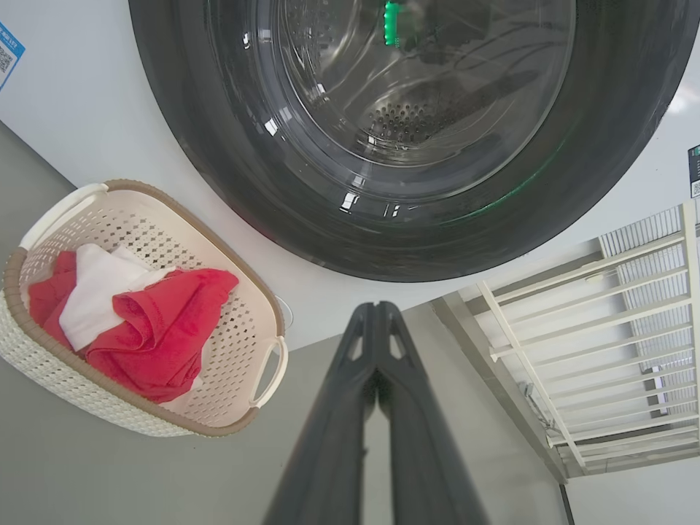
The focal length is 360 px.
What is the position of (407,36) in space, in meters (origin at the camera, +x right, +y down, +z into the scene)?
(0.062, -0.238, 0.377)

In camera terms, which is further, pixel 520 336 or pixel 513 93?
pixel 520 336

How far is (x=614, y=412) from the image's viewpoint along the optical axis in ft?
6.30

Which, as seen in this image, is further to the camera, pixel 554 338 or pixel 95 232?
pixel 554 338

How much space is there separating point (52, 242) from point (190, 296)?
15.7cm

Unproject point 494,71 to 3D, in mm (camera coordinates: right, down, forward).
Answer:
(151, -197, 361)

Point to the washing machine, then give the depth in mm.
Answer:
(91, 123), 461 mm

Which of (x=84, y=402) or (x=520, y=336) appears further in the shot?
(x=520, y=336)

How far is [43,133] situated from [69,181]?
78 mm

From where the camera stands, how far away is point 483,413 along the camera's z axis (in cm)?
167.4

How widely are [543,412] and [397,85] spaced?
7.612 ft

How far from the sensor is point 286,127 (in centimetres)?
42.3

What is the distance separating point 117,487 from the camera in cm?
43.2

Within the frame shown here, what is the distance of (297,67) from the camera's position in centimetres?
41.2

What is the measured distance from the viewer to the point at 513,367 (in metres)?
1.95

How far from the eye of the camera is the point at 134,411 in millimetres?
377

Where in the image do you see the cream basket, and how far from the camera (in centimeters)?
[55, 365], 33.6 centimeters

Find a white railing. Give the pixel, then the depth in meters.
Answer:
[601, 328], 1.635 meters

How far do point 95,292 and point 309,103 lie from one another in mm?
336

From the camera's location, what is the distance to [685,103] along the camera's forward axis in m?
0.33
